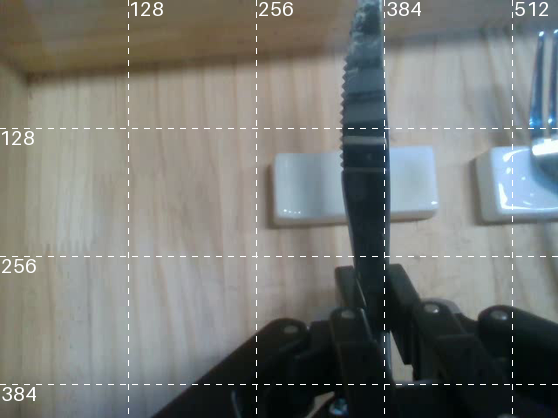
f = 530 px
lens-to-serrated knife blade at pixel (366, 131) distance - 15.9 centimeters
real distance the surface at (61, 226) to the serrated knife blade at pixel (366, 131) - 16.7 centimeters
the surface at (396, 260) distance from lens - 24.3 centimeters
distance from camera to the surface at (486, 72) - 26.1 centimeters
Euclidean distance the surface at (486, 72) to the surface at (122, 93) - 18.1 centimeters
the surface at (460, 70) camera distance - 26.2 centimeters
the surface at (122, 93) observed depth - 27.0 centimeters
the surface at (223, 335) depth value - 24.0 centimeters
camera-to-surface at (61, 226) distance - 25.6 centimeters
